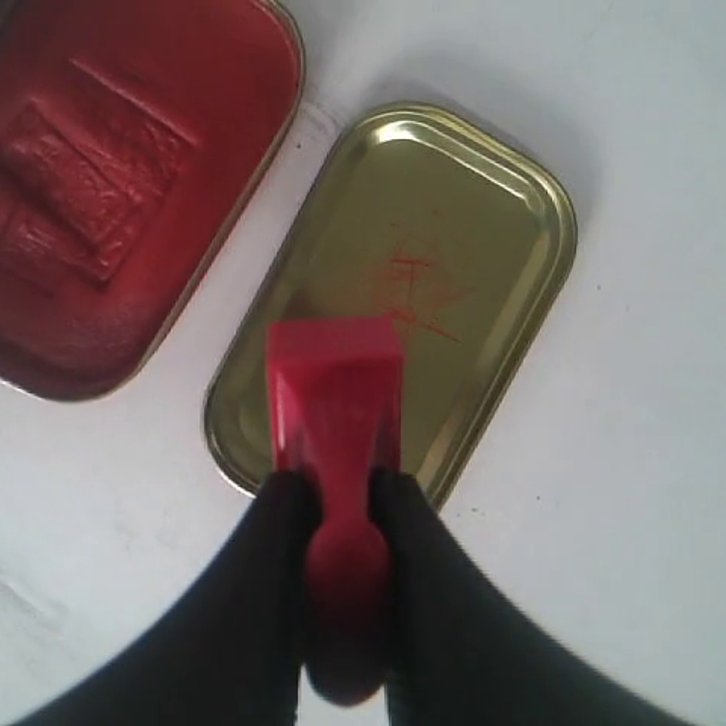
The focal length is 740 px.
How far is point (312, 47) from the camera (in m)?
0.233
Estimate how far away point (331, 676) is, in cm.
9.8
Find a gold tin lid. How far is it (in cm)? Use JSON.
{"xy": [430, 226], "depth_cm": 24.2}
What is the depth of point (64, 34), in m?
0.214
